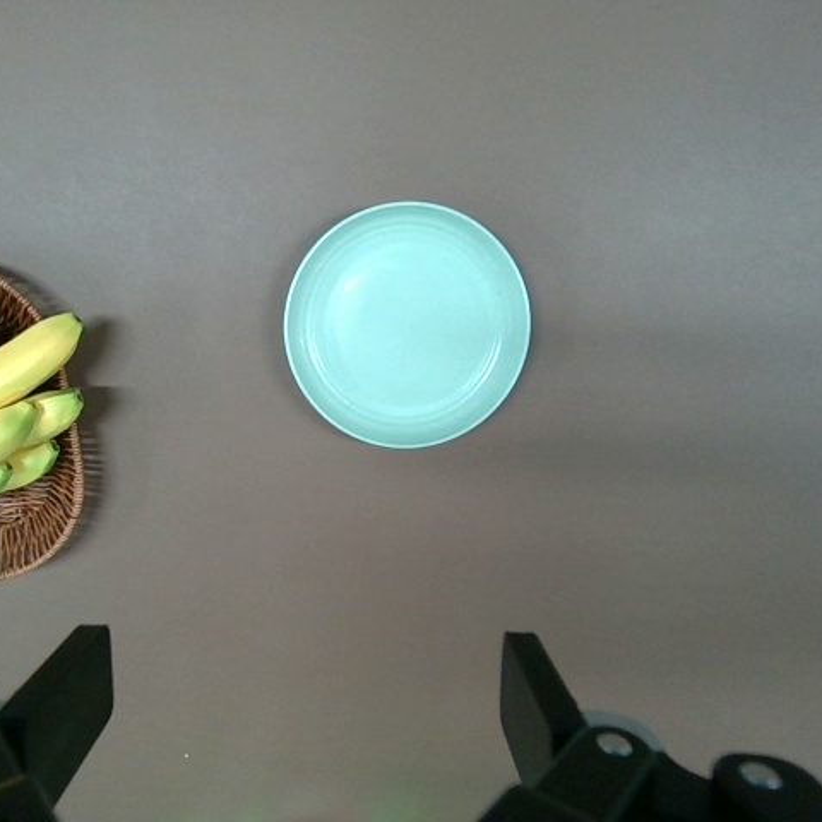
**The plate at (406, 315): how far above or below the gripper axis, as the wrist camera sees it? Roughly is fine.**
up by 11 centimeters

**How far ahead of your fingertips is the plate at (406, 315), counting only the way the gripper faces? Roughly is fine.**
40 centimeters

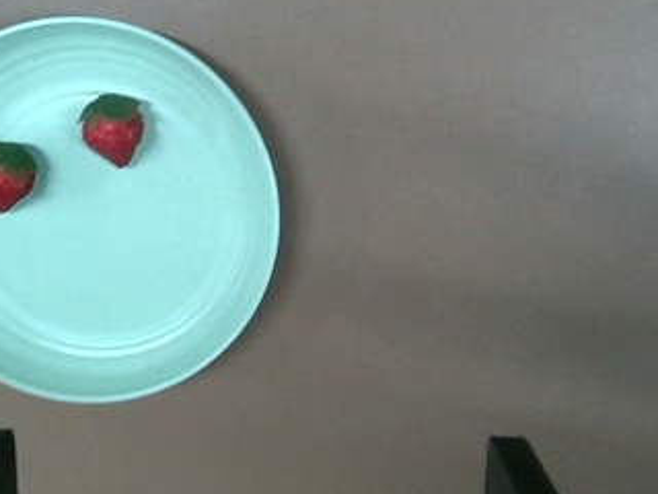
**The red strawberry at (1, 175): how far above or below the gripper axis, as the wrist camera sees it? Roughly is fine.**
up by 4 centimeters

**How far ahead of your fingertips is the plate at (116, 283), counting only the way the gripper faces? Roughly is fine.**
26 centimeters

